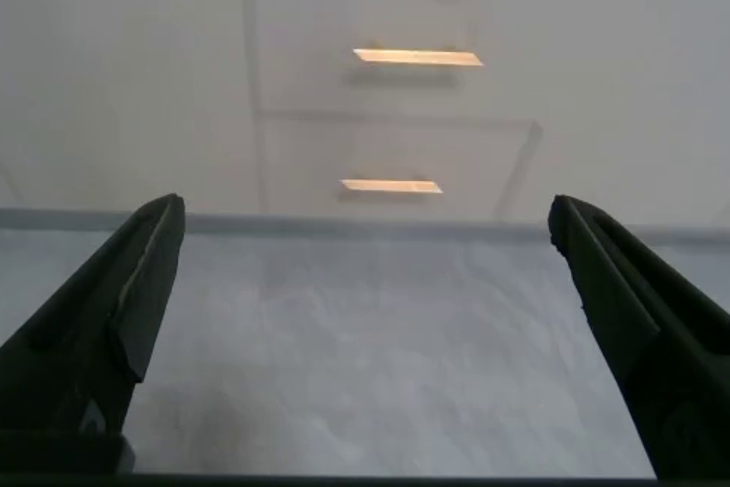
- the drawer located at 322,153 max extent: 37 centimeters
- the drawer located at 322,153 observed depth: 70 centimeters
